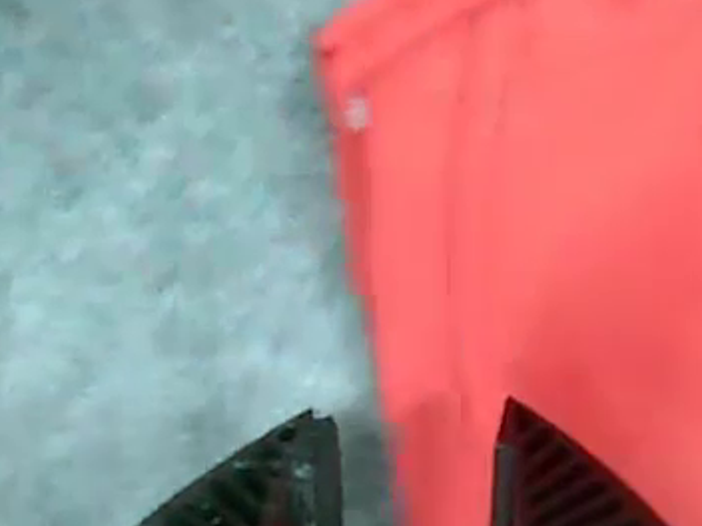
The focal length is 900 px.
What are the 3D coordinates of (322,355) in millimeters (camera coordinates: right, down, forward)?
(-5, 15, 142)

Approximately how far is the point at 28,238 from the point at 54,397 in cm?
2.6

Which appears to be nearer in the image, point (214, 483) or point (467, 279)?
point (214, 483)

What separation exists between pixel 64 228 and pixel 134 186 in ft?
0.039

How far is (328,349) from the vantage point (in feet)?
0.466

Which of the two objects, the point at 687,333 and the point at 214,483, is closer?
the point at 214,483

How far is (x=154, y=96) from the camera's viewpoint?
4.94 inches

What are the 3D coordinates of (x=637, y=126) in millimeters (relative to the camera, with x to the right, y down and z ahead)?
(40, -19, 127)

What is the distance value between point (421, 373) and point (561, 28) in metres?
0.055

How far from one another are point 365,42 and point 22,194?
0.171ft

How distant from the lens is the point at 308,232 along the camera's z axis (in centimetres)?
13.4

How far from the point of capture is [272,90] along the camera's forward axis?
0.126m

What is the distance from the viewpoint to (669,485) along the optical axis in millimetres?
140

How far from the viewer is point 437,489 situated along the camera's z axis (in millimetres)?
149

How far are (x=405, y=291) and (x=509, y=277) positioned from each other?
0.63 inches

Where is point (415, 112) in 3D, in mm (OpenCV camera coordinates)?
(9, -20, 123)

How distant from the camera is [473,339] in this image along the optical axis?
13.9 centimetres

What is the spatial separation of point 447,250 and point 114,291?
0.163 ft

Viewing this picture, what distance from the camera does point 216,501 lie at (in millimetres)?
111

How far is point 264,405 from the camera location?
145 mm
